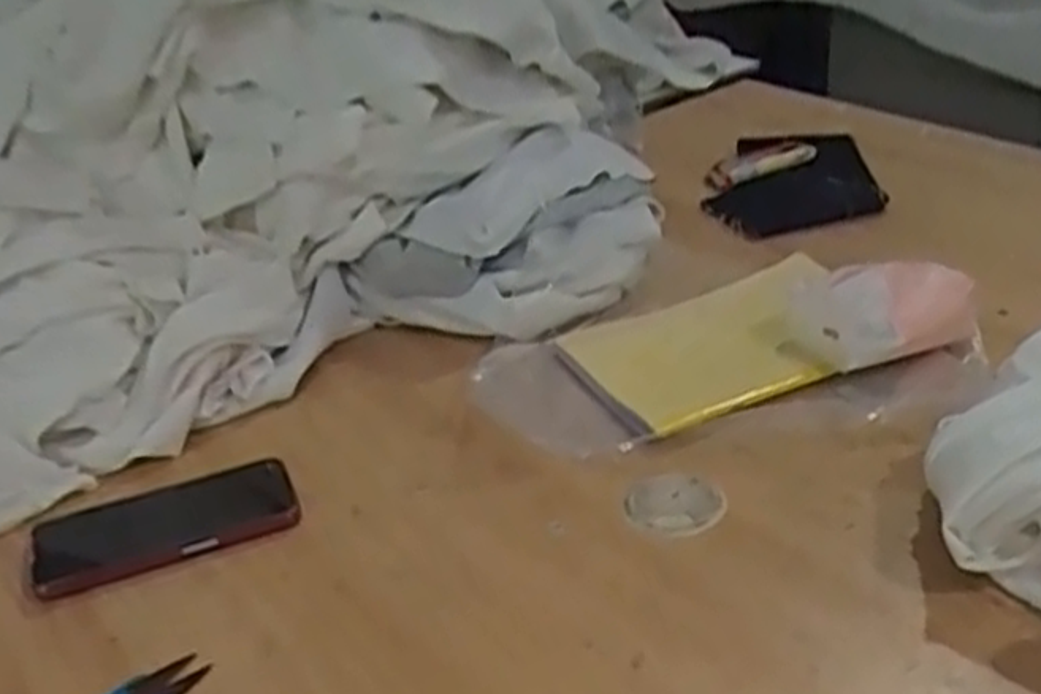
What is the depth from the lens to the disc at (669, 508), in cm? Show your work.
Opposite edges: (624, 504), (727, 504)
True size across the line of sight ≈ 6.6 cm
Size in the image = 727 - 624 = 103 px
Focal length ≈ 1080 px
Distance from the camera = focal length × true size / size in the image = 1080 × 6.6 / 103 = 69.2 cm
